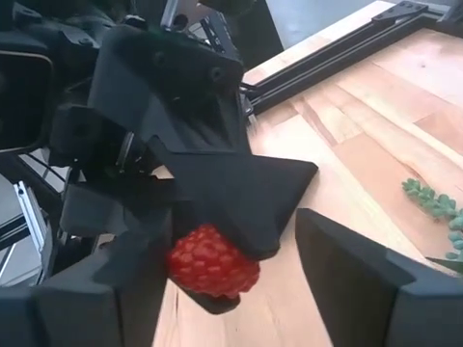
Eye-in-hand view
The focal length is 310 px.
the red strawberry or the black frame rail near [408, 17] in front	red strawberry
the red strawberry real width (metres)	0.024
